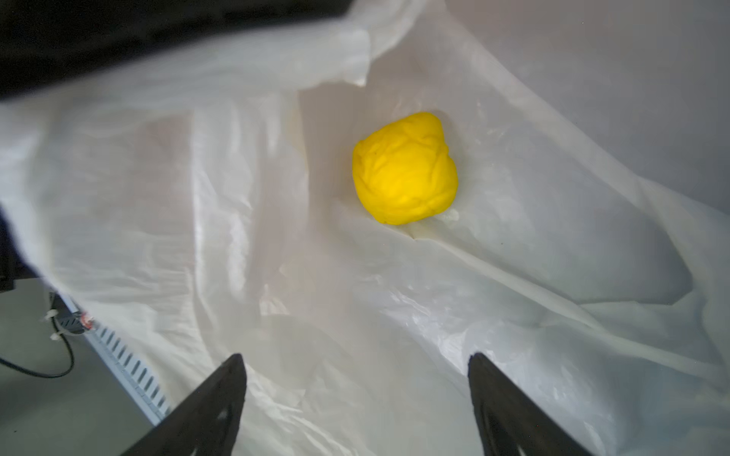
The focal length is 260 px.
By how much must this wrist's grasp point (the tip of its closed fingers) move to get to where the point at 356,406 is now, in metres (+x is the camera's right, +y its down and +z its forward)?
(-0.002, 0.089, 0.114)

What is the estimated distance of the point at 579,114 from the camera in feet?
0.616

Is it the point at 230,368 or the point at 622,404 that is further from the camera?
the point at 622,404

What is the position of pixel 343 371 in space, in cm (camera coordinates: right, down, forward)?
(-1.2, 11.5, 21.4)

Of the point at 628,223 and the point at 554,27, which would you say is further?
the point at 554,27

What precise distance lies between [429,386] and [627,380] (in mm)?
128

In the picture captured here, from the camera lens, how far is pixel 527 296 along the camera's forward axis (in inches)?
7.33

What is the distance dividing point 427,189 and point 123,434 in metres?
0.373

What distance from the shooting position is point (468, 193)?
0.202 m

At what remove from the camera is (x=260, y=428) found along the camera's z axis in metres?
0.228

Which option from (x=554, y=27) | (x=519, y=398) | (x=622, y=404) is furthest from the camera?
(x=554, y=27)

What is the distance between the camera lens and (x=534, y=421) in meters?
0.064

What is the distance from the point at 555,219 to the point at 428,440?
0.181 m

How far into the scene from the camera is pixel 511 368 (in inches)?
7.29

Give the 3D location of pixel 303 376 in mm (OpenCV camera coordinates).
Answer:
(-47, 123, 222)

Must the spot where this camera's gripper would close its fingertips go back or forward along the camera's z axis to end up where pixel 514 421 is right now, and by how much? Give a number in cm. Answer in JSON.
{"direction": "back", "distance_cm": 2.7}

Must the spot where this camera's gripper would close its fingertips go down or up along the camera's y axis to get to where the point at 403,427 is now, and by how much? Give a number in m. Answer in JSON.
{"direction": "down", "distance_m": 0.097}

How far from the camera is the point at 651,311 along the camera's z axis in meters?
0.169

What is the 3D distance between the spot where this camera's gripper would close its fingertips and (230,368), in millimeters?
45

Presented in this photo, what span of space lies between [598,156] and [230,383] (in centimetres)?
25.4

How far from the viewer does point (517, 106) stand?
0.198 m

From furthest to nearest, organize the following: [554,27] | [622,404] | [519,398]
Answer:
[554,27]
[622,404]
[519,398]

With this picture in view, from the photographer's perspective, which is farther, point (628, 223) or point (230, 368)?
point (628, 223)

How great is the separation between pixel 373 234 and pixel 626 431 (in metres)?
0.207

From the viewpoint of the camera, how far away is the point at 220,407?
0.079 meters

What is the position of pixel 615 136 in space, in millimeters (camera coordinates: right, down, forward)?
(183, -58, 181)

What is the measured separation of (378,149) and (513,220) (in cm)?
11.8
